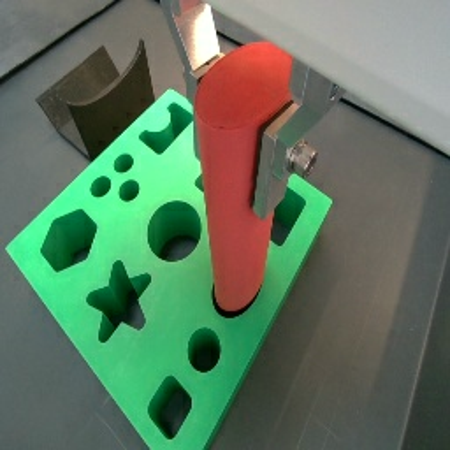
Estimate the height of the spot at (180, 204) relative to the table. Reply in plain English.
Its height is 44 mm.
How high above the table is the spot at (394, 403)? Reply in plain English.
It's 0 mm up.
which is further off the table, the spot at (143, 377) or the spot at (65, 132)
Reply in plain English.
It's the spot at (143, 377).
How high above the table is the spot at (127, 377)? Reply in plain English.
Its height is 49 mm.
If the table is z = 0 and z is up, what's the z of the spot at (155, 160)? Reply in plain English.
It's 48 mm up.
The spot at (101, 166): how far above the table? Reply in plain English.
It's 48 mm up.
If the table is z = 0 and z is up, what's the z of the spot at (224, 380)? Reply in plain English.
It's 49 mm up.
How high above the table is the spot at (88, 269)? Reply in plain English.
It's 49 mm up.
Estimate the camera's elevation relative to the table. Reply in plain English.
It's 272 mm up.
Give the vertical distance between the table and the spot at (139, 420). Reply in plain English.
It's 50 mm up.
